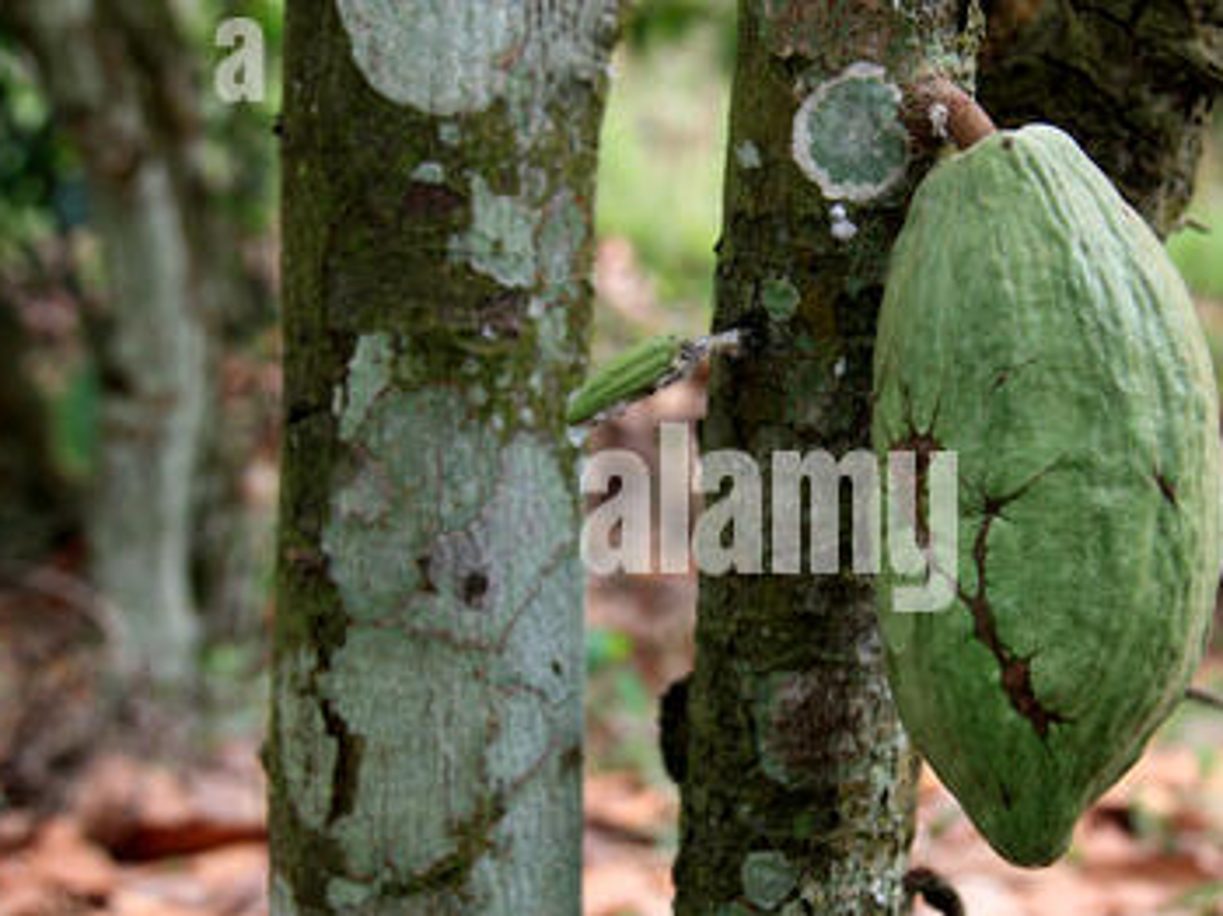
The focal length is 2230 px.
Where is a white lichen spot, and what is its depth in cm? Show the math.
Pixel: (854, 134)
Edge pixels: (847, 201), (857, 64)
Span in the image = √((857 − 847)² + (201 − 64)²) = 137 px
Real span ≈ 3.6 cm
Distance = focal length × real span / span in the image = 2230 × 3.6 / 137 = 58.6 cm
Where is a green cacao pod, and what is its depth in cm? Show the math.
Pixel: (1043, 484)
Edge pixels: (1036, 127), (1050, 861)
Span in the image = √((1050 − 1036)² + (861 − 127)²) = 734 px
Real span ≈ 17.6 cm
Distance = focal length × real span / span in the image = 2230 × 17.6 / 734 = 53.5 cm
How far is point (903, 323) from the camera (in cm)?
54.8
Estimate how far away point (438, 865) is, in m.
0.655
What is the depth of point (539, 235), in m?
0.652
